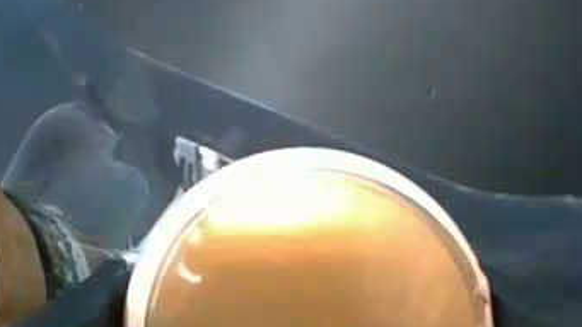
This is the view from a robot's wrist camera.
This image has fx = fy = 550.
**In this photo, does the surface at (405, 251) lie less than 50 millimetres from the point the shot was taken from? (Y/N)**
N

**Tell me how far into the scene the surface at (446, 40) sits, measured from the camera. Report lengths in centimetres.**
Relative to the camera, the surface at (446, 40) sits at a depth of 23.7 centimetres.

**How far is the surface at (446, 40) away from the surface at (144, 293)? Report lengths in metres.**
distance from the surface at (446, 40) to the surface at (144, 293) is roughly 0.184 metres

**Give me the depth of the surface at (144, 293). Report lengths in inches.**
The depth of the surface at (144, 293) is 3.6 inches.

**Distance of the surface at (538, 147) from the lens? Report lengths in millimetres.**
The surface at (538, 147) sits 229 millimetres from the camera.

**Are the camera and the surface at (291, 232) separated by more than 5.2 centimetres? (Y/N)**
Y

